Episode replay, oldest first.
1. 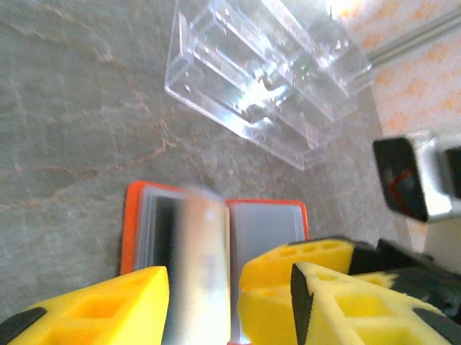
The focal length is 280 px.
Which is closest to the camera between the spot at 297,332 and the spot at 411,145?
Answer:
the spot at 297,332
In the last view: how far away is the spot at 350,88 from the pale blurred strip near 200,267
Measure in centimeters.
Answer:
~26.5 centimeters
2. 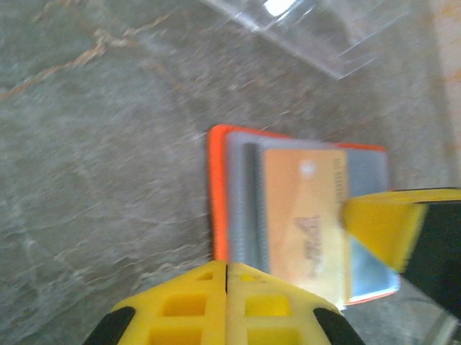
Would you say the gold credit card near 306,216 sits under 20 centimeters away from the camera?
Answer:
yes
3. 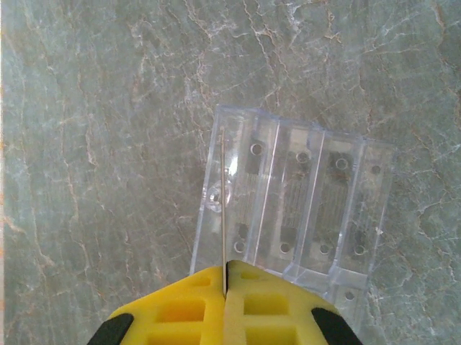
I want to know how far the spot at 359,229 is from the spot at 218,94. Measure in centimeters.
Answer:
~16.1 centimeters
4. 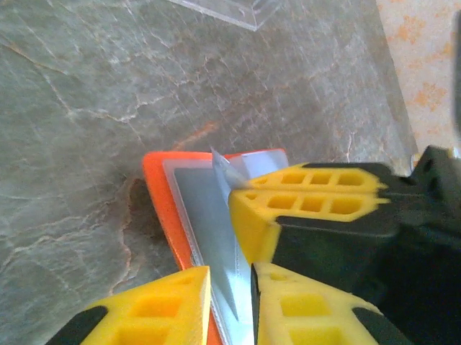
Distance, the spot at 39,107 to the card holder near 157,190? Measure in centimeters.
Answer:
~6.2 centimeters
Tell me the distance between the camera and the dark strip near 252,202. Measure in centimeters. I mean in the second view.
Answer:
~13.2 centimeters
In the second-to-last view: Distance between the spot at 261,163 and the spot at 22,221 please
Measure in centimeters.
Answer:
~31.5 centimeters
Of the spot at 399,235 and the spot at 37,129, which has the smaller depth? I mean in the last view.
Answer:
the spot at 399,235
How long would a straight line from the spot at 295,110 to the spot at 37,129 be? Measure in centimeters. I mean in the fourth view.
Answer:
~20.9 centimeters
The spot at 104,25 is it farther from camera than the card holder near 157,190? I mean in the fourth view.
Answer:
yes
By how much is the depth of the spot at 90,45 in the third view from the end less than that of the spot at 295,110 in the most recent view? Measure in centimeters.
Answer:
16.3 centimeters
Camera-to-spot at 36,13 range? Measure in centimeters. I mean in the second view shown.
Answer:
~9.2 centimeters
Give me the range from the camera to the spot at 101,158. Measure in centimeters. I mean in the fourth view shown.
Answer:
~13.6 centimeters
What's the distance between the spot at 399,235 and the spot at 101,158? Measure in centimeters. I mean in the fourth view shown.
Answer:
~12.7 centimeters
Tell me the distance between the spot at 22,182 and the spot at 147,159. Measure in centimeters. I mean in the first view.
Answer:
~7.1 centimeters
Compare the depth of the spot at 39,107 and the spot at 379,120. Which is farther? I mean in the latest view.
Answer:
the spot at 379,120
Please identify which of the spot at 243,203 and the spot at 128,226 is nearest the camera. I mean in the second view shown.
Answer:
the spot at 128,226
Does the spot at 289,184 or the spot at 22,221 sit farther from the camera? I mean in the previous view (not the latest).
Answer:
the spot at 22,221
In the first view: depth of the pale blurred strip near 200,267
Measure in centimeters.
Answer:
~17.1 centimeters
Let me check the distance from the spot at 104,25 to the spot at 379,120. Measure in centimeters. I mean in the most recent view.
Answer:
~40.8 centimeters
